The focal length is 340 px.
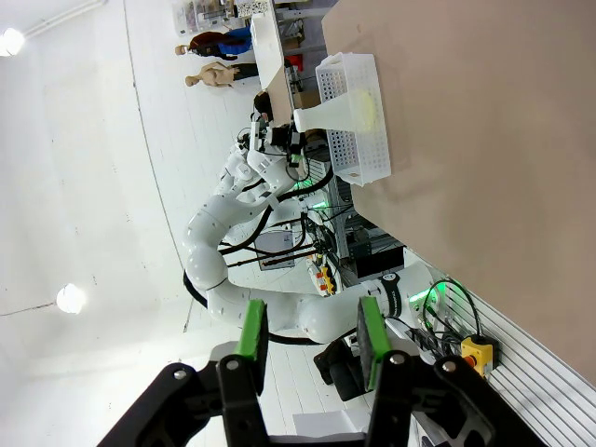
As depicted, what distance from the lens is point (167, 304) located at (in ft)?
14.484

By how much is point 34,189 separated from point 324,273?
4.011 meters

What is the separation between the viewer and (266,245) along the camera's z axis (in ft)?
9.552

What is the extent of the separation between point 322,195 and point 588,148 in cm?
185.0

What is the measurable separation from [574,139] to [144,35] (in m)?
4.379

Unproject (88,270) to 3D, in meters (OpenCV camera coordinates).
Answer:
(-2.934, 0.601, 3.976)

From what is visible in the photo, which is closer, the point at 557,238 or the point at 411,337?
the point at 557,238

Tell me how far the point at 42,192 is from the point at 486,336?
4851 millimetres

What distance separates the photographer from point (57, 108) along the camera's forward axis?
328.9 centimetres

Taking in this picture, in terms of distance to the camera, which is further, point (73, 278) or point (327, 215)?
point (73, 278)

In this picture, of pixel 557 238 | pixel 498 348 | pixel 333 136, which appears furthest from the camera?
pixel 333 136

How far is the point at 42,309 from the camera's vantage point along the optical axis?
393.5 cm

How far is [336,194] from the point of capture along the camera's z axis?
6.280 ft

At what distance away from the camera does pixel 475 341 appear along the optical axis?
679 millimetres

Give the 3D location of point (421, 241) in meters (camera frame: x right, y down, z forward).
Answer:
(0.244, 0.030, 0.655)

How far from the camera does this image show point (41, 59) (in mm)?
3023

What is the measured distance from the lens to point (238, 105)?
3855 millimetres

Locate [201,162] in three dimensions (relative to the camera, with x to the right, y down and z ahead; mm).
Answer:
(-1224, -793, 3977)

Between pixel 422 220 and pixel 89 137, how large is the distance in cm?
421.5

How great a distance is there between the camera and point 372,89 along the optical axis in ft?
2.141

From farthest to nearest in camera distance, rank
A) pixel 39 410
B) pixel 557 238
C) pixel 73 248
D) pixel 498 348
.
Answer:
pixel 73 248 > pixel 39 410 > pixel 498 348 > pixel 557 238

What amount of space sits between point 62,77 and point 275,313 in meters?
4.311

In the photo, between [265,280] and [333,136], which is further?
[265,280]
